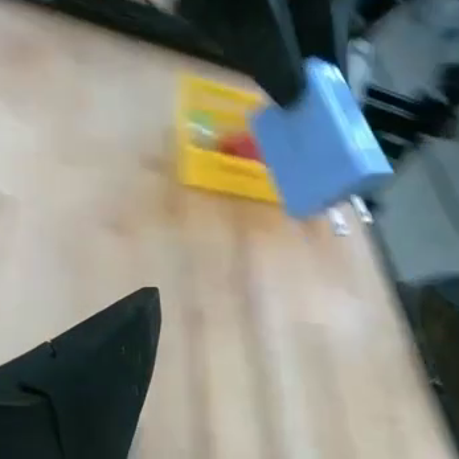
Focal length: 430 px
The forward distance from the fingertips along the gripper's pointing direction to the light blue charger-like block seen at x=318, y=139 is 3.3 in.
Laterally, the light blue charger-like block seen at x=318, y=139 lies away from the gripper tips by 0.7 in to the right.
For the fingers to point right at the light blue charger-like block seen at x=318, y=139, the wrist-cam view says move up.
